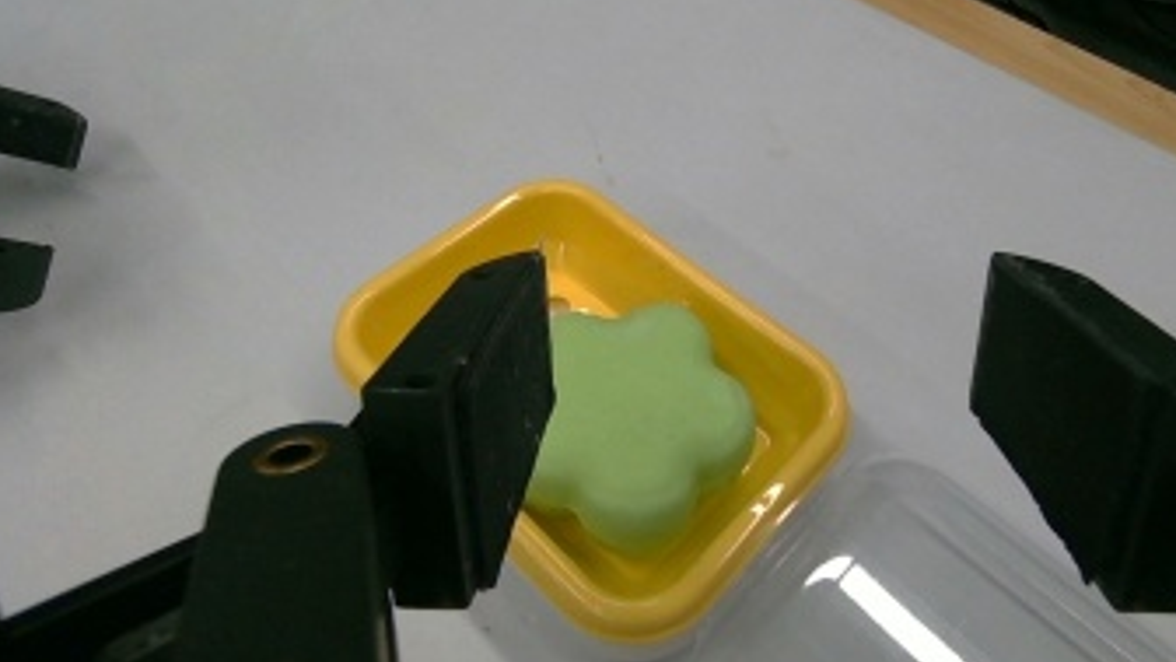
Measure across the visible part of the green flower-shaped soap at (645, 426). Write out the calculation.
Physical size ≈ 6.4 cm
Edge pixels: (626, 551), (665, 305)
Size in the image = √((665 - 626)² + (551 - 305)²) = 249 px
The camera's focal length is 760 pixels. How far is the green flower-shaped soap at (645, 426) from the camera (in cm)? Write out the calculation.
Distance from the camera = focal length × physical size / size in the image = 760 × 6.4 / 249 = 19.5 cm
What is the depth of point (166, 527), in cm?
20.7
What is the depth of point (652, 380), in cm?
19.1
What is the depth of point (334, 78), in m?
0.33
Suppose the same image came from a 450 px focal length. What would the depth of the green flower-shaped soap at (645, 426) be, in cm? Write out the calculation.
Distance from the camera = focal length × physical size / size in the image = 450 × 6.4 / 249 = 11.6 cm
